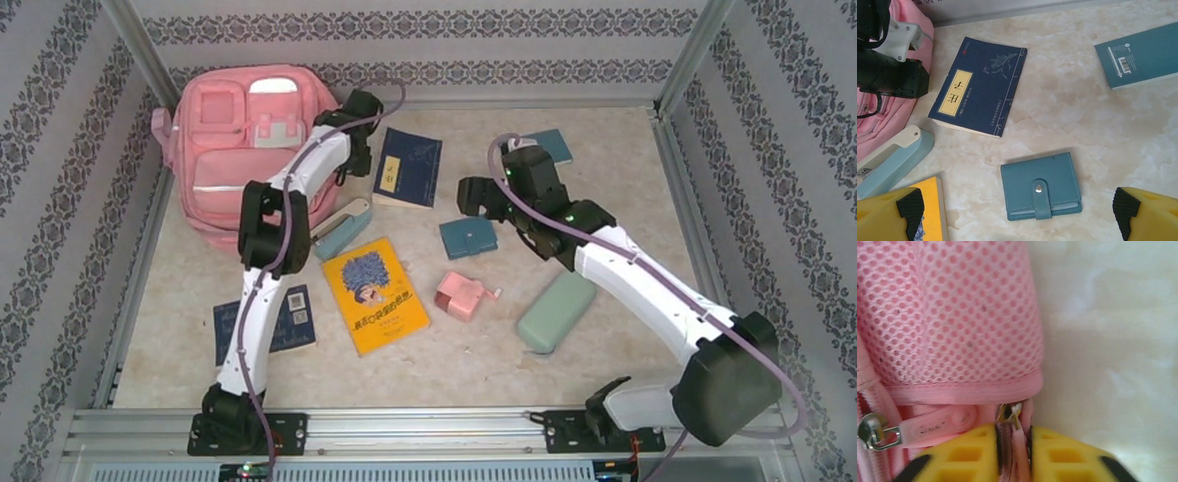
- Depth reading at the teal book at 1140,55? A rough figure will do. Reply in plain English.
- I'd estimate 314 mm.
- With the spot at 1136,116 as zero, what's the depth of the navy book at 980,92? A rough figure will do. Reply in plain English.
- About 66 mm further away.
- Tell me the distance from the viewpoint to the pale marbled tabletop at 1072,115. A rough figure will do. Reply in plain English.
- The depth is 318 mm.
